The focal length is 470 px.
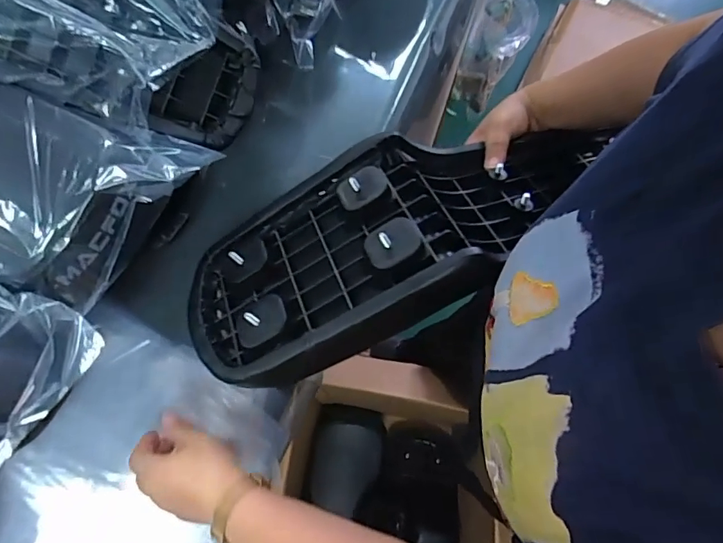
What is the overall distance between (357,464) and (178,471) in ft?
2.502

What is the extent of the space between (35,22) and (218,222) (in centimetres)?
28.6

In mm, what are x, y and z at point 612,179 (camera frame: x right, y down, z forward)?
(154, -56, 291)

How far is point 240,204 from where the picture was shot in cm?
65.6

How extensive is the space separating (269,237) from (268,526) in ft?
0.906

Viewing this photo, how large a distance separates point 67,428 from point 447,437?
3.102 feet

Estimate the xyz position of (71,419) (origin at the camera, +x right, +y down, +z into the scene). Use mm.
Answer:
(-318, 162, 519)

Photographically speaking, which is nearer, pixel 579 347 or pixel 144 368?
pixel 579 347

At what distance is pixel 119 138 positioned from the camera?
457mm

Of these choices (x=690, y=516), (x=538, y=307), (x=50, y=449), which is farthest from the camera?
(x=50, y=449)

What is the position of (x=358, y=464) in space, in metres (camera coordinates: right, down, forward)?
(-0.008, 0.449, 1.107)

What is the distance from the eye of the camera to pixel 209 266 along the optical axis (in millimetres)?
508

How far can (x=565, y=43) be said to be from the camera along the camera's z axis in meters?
1.593

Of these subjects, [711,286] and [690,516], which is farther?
[711,286]

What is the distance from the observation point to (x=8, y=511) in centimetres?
49.9

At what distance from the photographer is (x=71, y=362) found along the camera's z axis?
15.07 inches

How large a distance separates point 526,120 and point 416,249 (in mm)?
231

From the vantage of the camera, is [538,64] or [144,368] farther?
[538,64]

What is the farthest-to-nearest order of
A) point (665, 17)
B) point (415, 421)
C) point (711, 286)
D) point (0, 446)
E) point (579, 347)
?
point (665, 17), point (415, 421), point (0, 446), point (579, 347), point (711, 286)

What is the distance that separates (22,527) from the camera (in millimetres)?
498

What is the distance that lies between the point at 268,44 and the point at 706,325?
23.92 inches

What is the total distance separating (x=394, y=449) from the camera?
1197mm

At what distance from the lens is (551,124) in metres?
0.548
